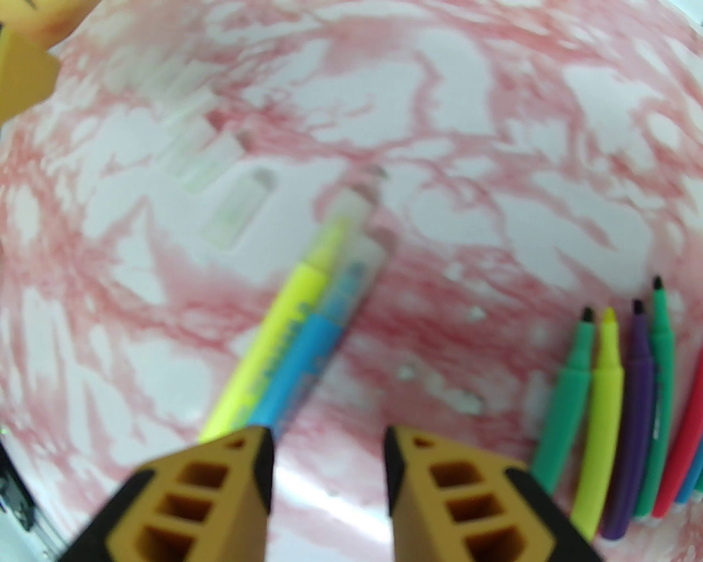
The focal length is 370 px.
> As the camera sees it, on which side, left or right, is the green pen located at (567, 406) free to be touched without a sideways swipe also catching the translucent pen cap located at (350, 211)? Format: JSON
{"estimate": "right"}
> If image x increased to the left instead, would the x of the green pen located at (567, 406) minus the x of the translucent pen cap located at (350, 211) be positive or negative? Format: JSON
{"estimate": "negative"}
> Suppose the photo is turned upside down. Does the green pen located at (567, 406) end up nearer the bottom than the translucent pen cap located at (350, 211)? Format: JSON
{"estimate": "no"}
